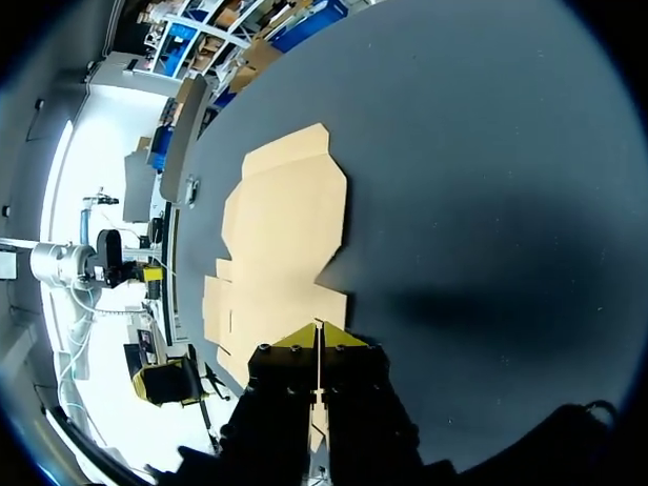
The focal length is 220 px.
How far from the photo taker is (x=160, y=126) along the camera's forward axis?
152.3cm

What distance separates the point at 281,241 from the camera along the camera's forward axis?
0.861 ft

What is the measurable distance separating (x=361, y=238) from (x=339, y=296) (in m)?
0.06

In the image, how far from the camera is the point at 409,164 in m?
0.16

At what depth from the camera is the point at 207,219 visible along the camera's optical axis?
17.99 inches

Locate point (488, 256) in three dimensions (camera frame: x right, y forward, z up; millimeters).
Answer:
(111, 119, -8)

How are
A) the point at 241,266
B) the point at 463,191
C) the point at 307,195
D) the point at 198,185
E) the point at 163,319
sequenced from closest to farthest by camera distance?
the point at 463,191 < the point at 307,195 < the point at 241,266 < the point at 198,185 < the point at 163,319

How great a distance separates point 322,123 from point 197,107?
2188mm

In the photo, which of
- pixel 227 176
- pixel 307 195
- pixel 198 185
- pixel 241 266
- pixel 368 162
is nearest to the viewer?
pixel 368 162

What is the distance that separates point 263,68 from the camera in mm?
1504

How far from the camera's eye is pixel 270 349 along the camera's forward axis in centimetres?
8.0

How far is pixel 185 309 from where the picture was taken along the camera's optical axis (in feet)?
1.87

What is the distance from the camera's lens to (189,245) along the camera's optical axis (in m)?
0.55

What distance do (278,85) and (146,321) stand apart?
10.868 feet

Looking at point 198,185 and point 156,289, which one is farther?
point 156,289

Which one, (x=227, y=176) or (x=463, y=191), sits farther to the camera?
(x=227, y=176)

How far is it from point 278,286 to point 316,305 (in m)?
0.07

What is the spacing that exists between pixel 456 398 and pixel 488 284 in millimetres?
92

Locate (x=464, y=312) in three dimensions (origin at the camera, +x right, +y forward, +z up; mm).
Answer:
(98, 127, -48)

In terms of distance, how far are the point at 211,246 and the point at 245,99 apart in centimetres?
34.3

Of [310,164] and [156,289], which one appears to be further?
[156,289]

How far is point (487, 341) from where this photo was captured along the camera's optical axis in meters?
0.11

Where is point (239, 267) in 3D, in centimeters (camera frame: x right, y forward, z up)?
(-13.3, 33.0, -3.9)
